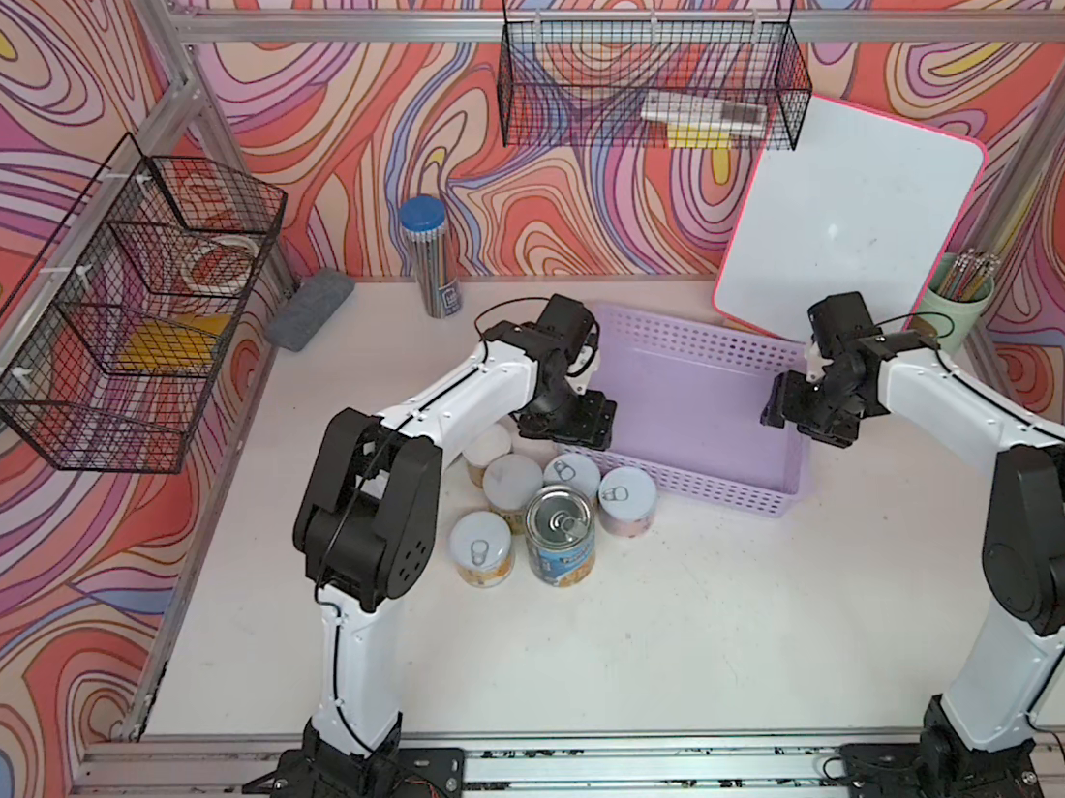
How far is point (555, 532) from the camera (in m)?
0.825
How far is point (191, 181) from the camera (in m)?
0.954
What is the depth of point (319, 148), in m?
1.067
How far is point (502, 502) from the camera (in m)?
0.882
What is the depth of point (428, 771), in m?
0.760
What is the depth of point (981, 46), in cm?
95.5
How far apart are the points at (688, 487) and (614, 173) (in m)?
0.501
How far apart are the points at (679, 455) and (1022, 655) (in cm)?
45.4
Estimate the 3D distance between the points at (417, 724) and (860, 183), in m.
0.880
